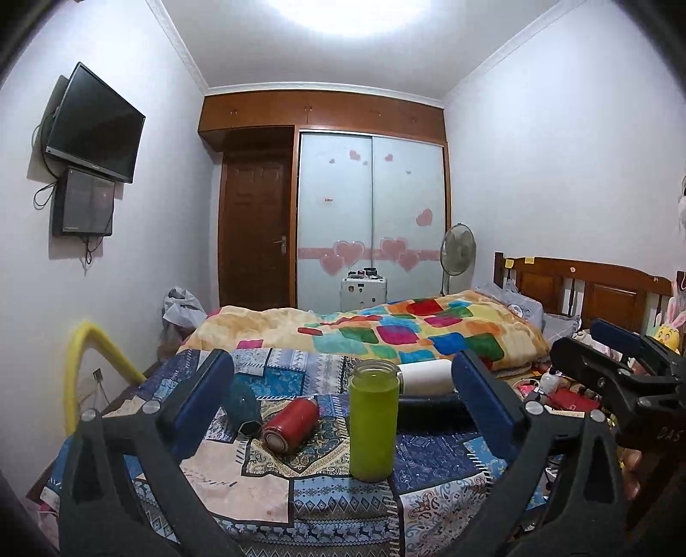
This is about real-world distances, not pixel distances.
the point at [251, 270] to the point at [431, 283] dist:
1.95 meters.
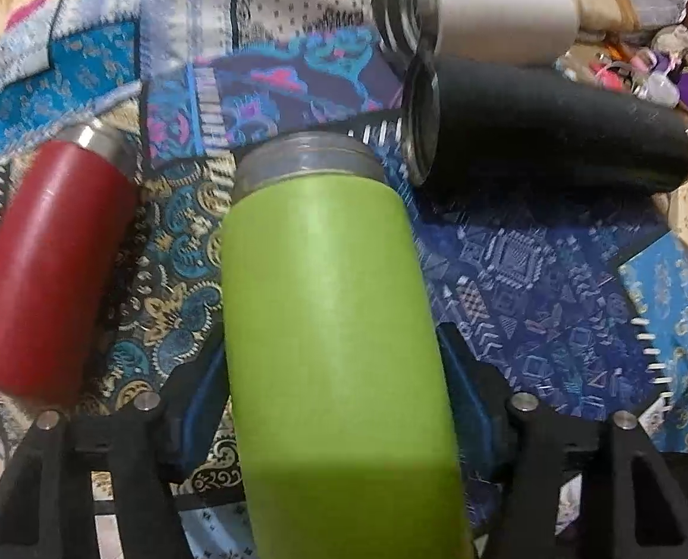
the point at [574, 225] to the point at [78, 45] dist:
0.49 meters.
